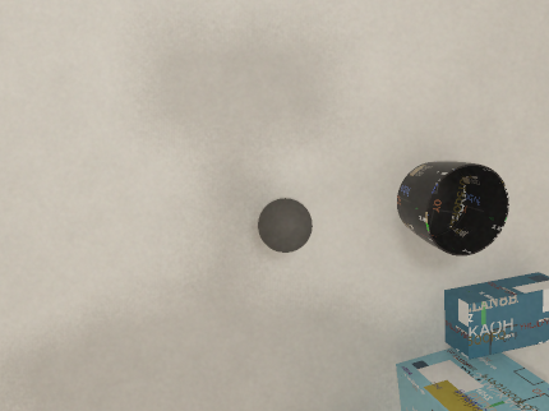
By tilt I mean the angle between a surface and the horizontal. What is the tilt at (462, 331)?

89°

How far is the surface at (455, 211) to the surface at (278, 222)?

6.8 inches

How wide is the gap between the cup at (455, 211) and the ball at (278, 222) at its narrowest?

3.2 inches

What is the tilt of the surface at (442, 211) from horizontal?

0°

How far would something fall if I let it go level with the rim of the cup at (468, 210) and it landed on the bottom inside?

2.0 inches

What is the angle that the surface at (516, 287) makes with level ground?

89°

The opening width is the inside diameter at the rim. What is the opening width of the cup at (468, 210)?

2.8 inches

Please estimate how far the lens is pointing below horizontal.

71°

